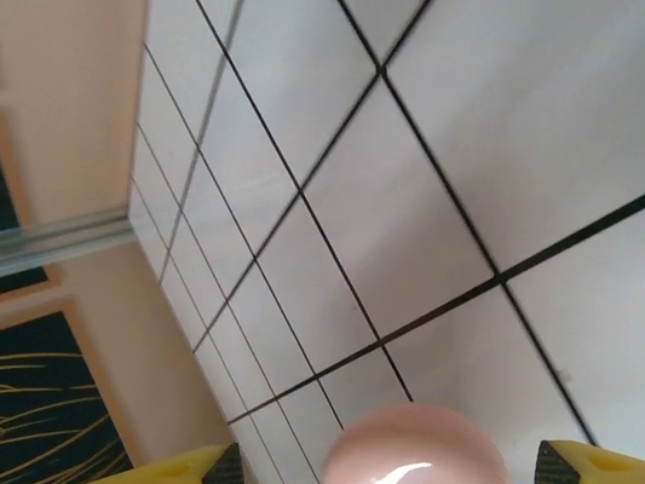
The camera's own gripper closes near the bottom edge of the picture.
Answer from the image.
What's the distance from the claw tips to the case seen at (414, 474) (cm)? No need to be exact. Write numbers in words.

Two centimetres

